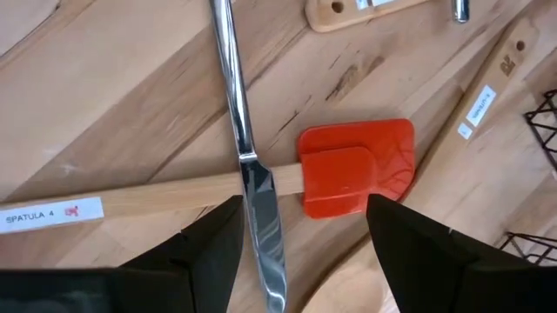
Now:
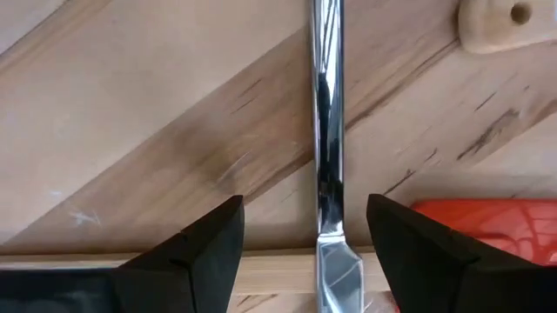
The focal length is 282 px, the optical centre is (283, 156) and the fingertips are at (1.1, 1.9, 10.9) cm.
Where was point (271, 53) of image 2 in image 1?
[190, 43]
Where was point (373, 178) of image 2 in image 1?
[272, 119]
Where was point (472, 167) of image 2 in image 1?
[336, 104]
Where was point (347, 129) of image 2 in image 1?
[248, 88]
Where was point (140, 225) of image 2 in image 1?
[115, 169]
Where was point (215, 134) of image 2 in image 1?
[161, 98]
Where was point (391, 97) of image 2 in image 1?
[273, 64]
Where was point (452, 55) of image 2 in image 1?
[307, 34]
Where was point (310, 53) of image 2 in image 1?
[216, 44]
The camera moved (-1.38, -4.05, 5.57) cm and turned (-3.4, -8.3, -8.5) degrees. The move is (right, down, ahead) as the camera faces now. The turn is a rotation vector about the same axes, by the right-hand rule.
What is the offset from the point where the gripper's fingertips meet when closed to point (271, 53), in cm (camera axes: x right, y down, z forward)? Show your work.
In image 1: (190, 43)
Lens distortion: small
With the camera's turn undone = (190, 43) rotated by (3.4, 8.3, 8.5) degrees = (250, 18)
Shift in y = 18 - 53 = -35 px
Pixels from centre = 18 - 156 = -138 px
Depth = (focal length * move down - pixels from centre * move ahead) / shift = (282 * (-4.05) - (-138) * 5.57) / (-35) = (-1142.1 - (-768.66)) / (-35) = -373.44 / (-35) = 10.7 cm
Right of the camera = (x - centre x) * depth / focal length = (271 - 283) * 10.7 / 282 = -0.5 cm
Down from the camera = (y - centre y) * depth / focal length = (53 - 156) * 10.7 / 282 = -3.9 cm
Offset = (right, down, depth) - fingertips = (-0.5, -3.9, 10.7) - (1.1, 1.9, 10.9) = (-1.6, -5.8, -0.2) cm
If I closed now, would that point be between the fingertips? no
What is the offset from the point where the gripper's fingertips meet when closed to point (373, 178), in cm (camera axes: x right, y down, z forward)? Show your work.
In image 1: (272, 119)
Lens distortion: small
With the camera's turn undone = (272, 119) rotated by (3.4, 8.3, 8.5) degrees = (320, 103)
Shift in y = 103 - 178 = -75 px
Pixels from centre = 103 - 156 = -53 px
Depth = (focal length * move down - pixels from centre * move ahead) / shift = (282 * (-4.05) - (-53) * 5.57) / (-75) = (-1142.1 - (-295.21)) / (-75) = -846.89 / (-75) = 11.3 cm
Right of the camera = (x - centre x) * depth / focal length = (373 - 283) * 11.3 / 282 = 3.6 cm
Down from the camera = (y - centre y) * depth / focal length = (178 - 156) * 11.3 / 282 = 0.9 cm
Offset = (right, down, depth) - fingertips = (3.6, 0.9, 11.3) - (1.1, 1.9, 10.9) = (2.5, -1.0, 0.4) cm
If I closed now, would that point be between the fingertips? maybe
